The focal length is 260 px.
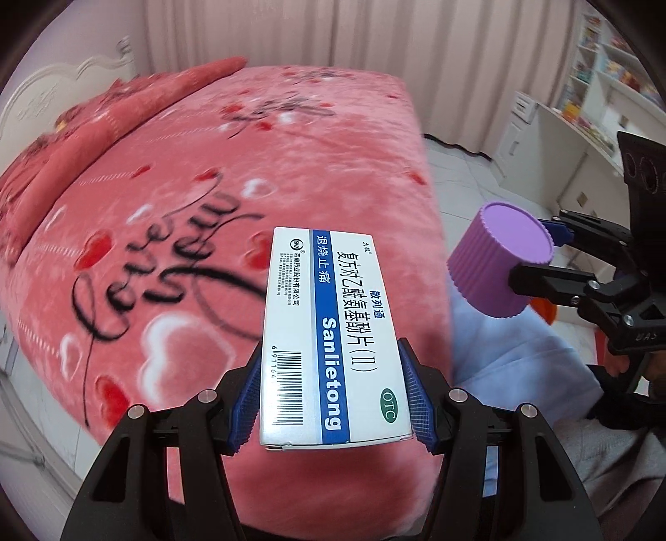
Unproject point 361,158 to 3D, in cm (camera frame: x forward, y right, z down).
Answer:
(40.3, 5.3, -22.2)

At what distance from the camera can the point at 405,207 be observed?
1.127ft

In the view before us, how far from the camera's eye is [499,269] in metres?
0.11

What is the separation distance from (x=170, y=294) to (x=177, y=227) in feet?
0.35

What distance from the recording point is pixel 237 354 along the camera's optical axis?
0.20 m

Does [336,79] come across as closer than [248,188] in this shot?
No

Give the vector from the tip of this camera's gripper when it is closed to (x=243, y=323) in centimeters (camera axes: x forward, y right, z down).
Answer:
(9.0, -7.9, -0.1)

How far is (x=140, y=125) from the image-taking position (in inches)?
24.09

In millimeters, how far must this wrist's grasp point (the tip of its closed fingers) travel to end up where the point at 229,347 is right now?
118

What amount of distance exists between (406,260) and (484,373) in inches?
6.19

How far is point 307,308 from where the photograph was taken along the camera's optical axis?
10.8 centimetres

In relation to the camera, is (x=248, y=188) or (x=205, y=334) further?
(x=248, y=188)

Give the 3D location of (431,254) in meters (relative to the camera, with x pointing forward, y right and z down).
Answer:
(0.312, 0.131, -0.042)

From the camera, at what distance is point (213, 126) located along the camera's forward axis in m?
0.50

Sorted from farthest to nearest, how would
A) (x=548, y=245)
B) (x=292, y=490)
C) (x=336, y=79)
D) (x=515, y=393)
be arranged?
(x=336, y=79) → (x=515, y=393) → (x=292, y=490) → (x=548, y=245)

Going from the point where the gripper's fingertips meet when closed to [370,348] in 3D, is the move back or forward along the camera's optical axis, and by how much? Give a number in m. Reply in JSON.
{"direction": "back", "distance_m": 0.030}

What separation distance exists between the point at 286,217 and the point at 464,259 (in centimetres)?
22.3

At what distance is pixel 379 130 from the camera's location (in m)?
0.49

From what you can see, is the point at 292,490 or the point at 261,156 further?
the point at 261,156

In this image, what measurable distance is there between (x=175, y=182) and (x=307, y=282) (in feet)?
1.28

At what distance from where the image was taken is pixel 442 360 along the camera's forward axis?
0.24 m

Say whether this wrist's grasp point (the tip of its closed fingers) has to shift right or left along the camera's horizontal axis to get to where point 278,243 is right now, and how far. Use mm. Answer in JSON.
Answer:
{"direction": "left", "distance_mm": 27}

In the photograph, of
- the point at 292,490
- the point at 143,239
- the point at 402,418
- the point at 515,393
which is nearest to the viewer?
the point at 402,418

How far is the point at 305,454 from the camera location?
0.16 m

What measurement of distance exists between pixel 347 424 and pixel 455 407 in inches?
1.45

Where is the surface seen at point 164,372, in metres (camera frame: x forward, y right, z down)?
(0.186, -0.150, 0.077)

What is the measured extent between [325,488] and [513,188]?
6.499 ft
